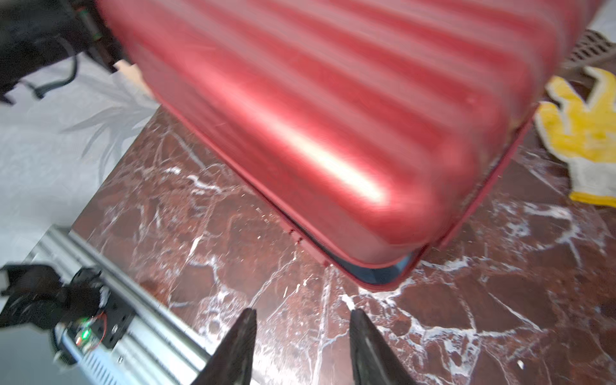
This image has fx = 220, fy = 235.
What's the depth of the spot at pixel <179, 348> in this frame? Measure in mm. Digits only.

371

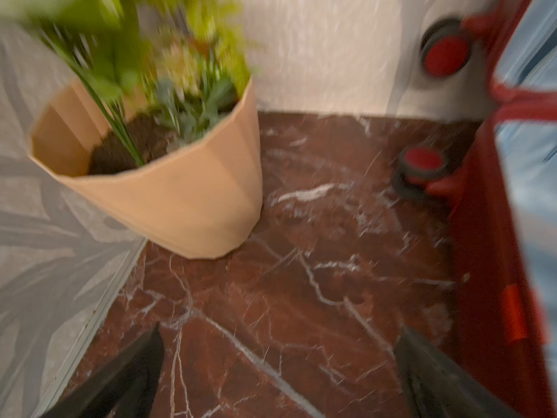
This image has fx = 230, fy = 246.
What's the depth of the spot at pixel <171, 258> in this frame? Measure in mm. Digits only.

327

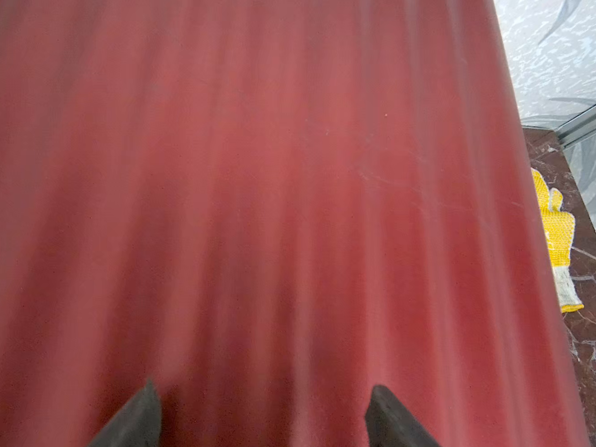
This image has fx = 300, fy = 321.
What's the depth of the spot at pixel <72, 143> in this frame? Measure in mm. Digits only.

107

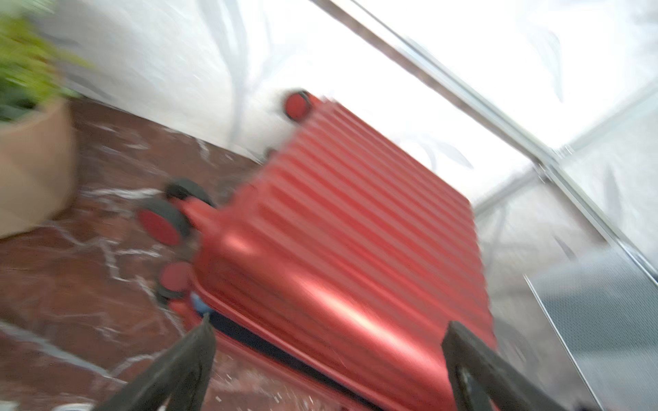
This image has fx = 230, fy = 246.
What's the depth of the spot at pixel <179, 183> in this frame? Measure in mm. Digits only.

244

